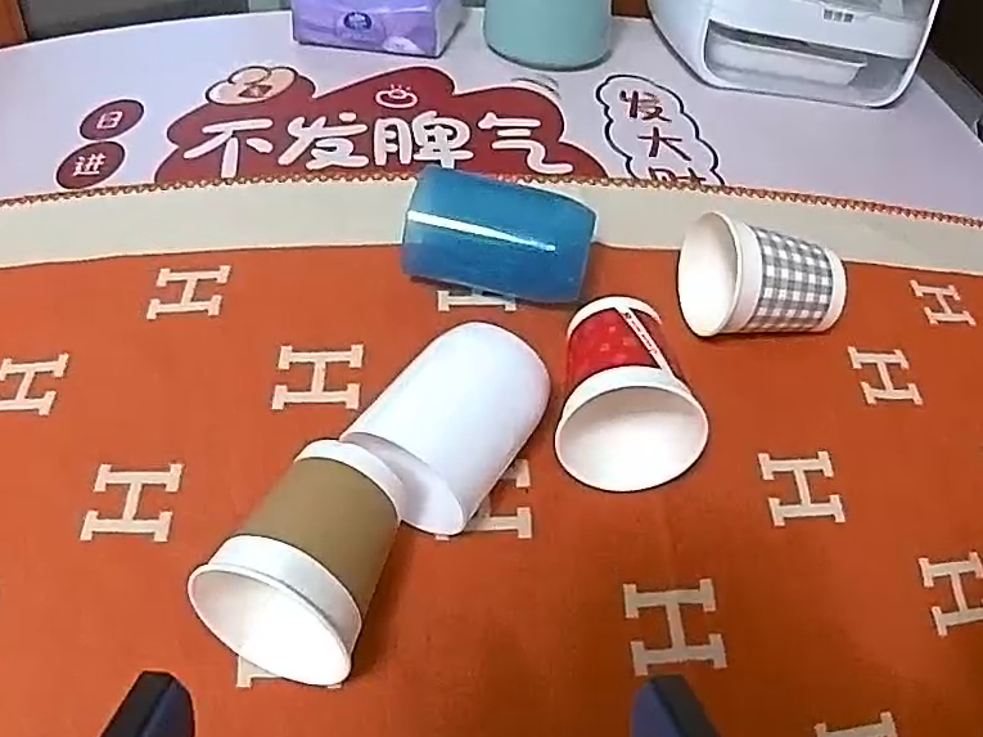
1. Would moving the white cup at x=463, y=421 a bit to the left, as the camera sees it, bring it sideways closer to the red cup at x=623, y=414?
no
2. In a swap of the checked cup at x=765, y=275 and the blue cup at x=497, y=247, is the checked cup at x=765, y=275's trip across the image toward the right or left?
left
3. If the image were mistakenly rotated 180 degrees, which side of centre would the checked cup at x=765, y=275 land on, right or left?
left
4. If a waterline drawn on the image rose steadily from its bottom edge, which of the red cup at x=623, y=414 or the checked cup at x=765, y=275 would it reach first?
the red cup
